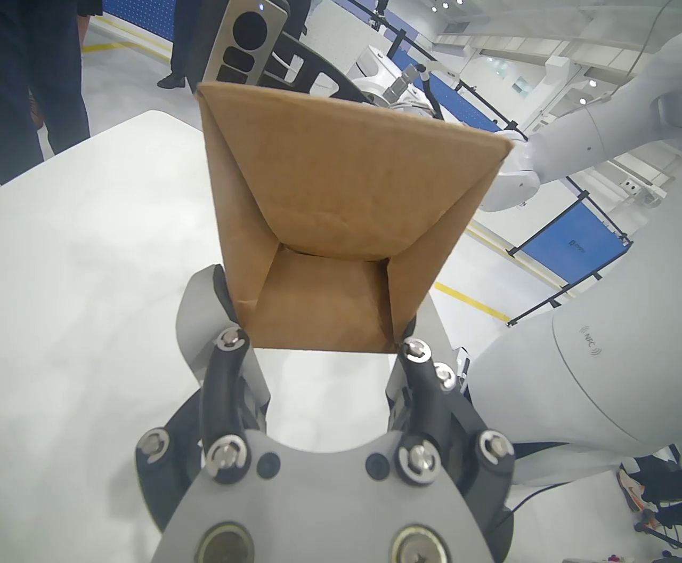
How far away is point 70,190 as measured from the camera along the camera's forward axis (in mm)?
325

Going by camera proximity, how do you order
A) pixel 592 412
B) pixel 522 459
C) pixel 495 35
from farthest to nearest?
pixel 495 35, pixel 522 459, pixel 592 412

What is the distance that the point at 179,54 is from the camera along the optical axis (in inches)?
66.53

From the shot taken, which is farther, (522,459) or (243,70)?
(522,459)

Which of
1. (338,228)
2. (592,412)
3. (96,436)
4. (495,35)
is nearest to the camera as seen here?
(338,228)

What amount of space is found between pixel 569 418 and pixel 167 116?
0.903m

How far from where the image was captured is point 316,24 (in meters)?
2.025

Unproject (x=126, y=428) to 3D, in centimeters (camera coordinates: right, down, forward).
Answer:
(-17.7, 12.7, 21.5)

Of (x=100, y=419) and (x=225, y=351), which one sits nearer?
(x=225, y=351)

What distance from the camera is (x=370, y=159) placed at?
0.217 ft

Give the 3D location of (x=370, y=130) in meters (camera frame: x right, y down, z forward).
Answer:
(0.011, -0.038, 0.061)

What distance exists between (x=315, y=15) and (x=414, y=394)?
117.33 inches

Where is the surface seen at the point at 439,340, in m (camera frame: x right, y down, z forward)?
(0.044, 0.021, 0.099)

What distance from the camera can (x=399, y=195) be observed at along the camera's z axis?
0.239ft

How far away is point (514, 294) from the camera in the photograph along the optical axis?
2.662m

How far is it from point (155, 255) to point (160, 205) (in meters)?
0.107

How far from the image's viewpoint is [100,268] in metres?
0.287

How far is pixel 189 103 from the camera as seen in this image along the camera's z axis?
190.5cm

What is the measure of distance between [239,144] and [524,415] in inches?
18.97

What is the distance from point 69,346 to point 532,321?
0.597 meters

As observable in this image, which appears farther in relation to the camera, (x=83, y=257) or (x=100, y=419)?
(x=83, y=257)

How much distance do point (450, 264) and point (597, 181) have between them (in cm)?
318.8

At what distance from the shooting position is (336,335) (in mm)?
111
